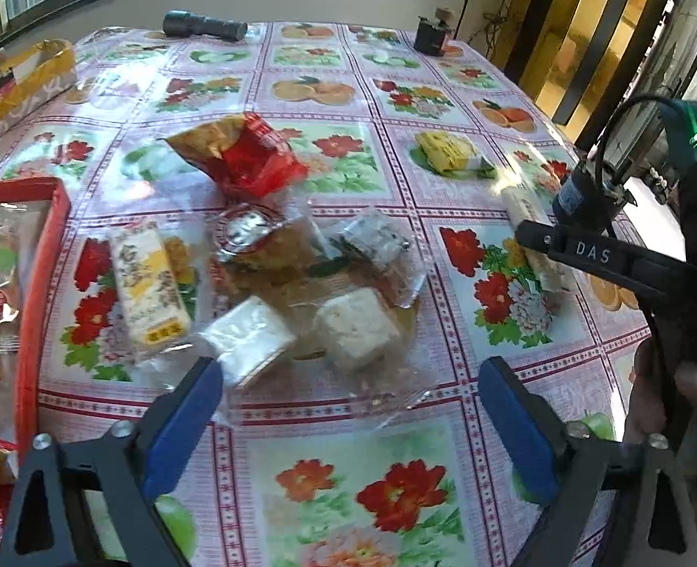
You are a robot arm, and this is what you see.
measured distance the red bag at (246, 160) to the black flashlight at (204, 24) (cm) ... 41
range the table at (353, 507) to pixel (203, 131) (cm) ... 20
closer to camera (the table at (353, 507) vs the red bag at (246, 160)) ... table
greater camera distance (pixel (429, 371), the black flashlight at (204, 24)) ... black flashlight at (204, 24)
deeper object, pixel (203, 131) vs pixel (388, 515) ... pixel (203, 131)
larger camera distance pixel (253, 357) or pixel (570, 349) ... pixel (570, 349)
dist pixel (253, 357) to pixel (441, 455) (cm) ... 10
